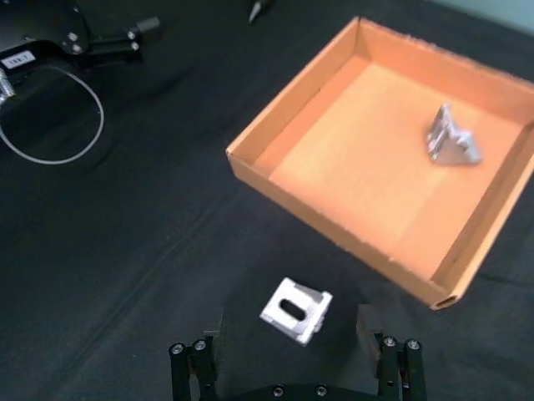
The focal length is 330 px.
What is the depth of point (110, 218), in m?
0.298
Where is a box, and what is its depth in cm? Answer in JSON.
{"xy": [335, 149], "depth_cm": 30.8}
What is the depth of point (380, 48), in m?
0.336
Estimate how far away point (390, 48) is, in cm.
33.0
